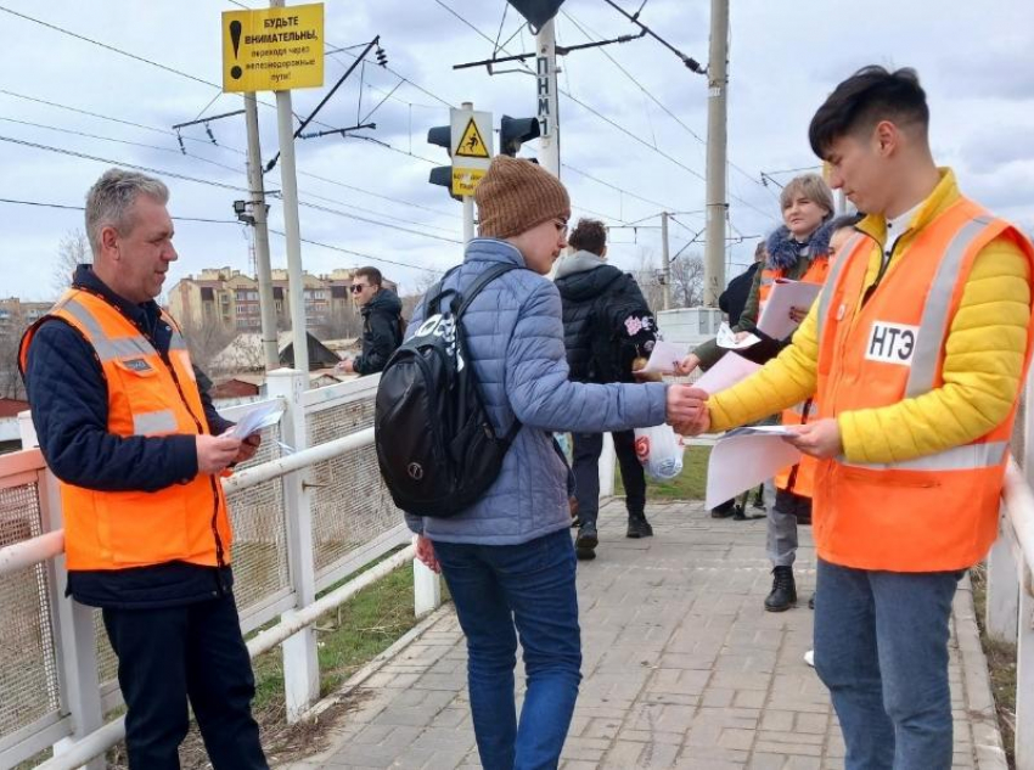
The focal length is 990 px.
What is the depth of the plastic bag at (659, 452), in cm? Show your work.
Opposite edges: (660, 425), (660, 480)
True size ≈ 28.9 cm
Size in the image = 480 - 425 = 55 px
Depth = focal length × true size / size in the image = 990 × 28.9 / 55 = 520.2 cm
